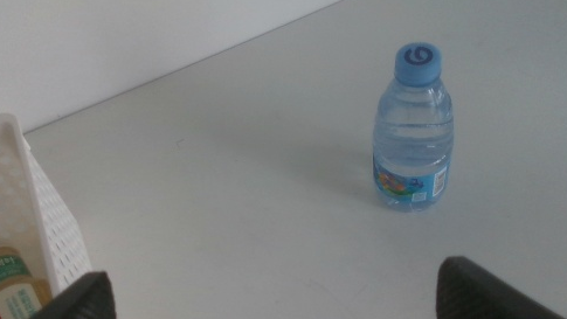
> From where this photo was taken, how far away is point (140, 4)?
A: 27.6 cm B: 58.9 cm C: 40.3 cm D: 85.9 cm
B
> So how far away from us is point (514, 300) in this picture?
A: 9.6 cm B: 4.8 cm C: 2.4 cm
A
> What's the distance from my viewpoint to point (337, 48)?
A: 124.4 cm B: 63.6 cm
B
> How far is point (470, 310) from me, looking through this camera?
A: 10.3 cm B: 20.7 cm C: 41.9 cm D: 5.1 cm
A
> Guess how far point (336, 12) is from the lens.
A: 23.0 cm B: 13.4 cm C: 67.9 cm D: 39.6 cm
C
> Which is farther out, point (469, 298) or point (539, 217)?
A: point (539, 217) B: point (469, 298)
A
